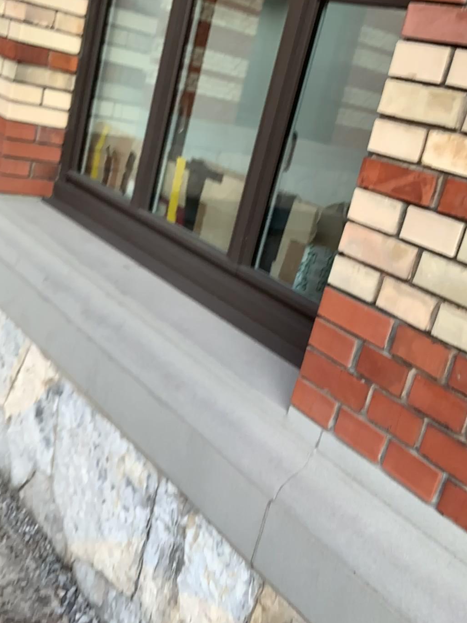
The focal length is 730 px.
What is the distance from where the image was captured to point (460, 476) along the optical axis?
4.21ft

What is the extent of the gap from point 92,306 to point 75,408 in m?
0.30

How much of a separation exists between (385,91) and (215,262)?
2.97 feet

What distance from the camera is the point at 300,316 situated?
1953 mm

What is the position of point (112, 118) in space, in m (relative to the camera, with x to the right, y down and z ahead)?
(-0.51, -0.81, 3.01)

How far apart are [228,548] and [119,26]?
6.89 feet

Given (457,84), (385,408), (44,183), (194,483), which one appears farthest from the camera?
(44,183)

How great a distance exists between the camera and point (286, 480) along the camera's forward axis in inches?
59.4

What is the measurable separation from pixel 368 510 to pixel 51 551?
1193 millimetres

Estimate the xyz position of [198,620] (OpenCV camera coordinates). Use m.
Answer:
(-0.08, 0.70, 1.71)

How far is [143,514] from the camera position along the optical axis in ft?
6.14

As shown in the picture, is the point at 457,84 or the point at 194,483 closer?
the point at 457,84

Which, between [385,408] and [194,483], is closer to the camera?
[385,408]

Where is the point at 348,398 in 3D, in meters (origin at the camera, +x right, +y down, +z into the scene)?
(0.23, 0.17, 1.48)

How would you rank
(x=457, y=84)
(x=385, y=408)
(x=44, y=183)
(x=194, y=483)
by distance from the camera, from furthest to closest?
(x=44, y=183), (x=194, y=483), (x=385, y=408), (x=457, y=84)

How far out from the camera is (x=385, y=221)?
139 centimetres

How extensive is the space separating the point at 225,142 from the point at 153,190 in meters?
0.51

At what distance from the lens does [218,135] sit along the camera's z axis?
2909mm

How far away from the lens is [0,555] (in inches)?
85.4

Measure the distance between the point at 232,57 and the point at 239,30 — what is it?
0.36 feet

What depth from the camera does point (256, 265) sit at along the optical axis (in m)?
2.11

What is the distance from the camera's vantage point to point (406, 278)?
1.36 metres
